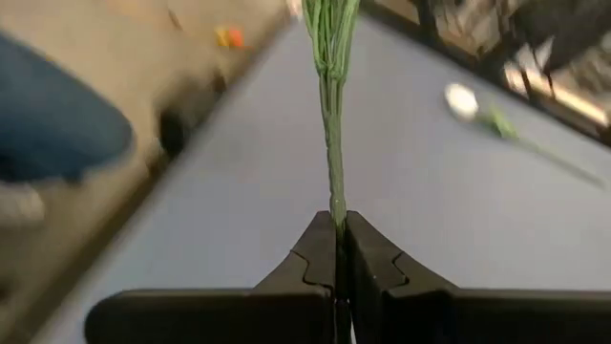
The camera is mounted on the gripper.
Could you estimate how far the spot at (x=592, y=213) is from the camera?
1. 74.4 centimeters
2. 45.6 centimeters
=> 2.
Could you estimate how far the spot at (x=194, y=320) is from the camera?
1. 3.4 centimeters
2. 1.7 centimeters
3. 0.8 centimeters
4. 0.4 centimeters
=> 1.
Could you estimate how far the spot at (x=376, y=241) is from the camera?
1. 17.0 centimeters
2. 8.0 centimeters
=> 2.
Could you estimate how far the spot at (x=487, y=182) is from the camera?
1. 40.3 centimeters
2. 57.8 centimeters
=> 1.
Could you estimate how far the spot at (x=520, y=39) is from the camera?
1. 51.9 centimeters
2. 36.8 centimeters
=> 1.
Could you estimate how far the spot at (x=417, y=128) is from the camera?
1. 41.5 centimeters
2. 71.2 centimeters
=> 1.
